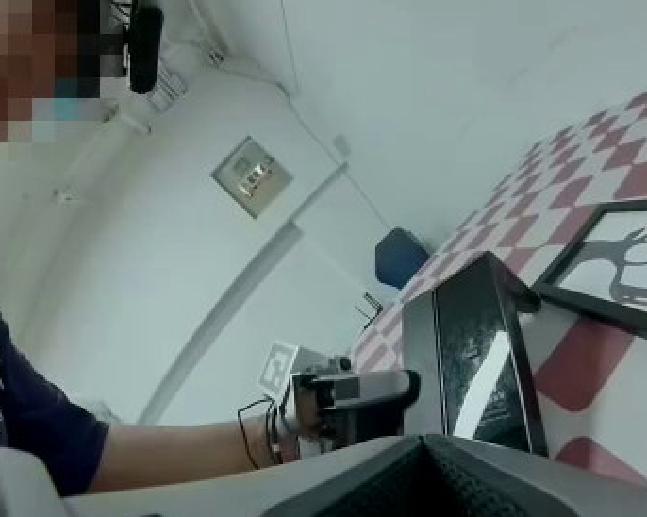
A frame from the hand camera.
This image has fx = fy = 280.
* **camera depth of the phone at (472, 355):** 0.18m
* **pixel (610, 234)-pixel (432, 151) closer to camera:** pixel (610, 234)
* **farther-by pixel (306, 248) vs pixel (449, 202):** 0.95m
* **measured depth of pixel (242, 76):** 2.52m
* **pixel (383, 99) distance to camera:** 1.35m
